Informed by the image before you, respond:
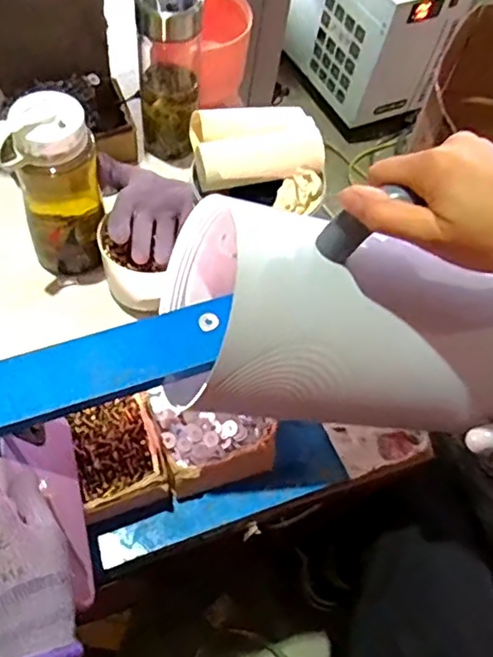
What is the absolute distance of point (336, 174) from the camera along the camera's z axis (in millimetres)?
1742

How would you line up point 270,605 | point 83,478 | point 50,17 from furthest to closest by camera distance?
point 270,605
point 50,17
point 83,478

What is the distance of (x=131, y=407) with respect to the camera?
51.6 centimetres

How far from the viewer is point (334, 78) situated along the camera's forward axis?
1788mm

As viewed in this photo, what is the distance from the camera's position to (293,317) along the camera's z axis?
0.373 m

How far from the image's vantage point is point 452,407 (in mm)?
464

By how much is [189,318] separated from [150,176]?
0.837 ft

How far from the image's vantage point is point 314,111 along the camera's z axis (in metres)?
1.920

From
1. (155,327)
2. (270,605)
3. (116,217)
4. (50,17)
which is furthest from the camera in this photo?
(270,605)

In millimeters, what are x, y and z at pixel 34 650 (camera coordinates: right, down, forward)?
(-109, 166, 292)

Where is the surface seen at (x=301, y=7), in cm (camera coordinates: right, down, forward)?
(15.9, -94.4, 173.6)

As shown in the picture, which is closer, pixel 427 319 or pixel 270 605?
pixel 427 319

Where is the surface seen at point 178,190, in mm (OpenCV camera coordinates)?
(-73, -146, 614)

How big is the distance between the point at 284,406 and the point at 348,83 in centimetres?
155.3

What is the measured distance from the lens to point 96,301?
0.631 meters

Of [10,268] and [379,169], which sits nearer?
[379,169]

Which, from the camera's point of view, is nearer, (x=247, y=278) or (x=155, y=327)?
(x=247, y=278)

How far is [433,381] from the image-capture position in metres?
0.437

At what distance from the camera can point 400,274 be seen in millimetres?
425

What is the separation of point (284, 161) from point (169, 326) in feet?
1.087

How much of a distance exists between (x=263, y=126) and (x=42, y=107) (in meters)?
0.260

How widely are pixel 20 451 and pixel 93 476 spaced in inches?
3.32

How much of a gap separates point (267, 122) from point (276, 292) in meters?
0.377
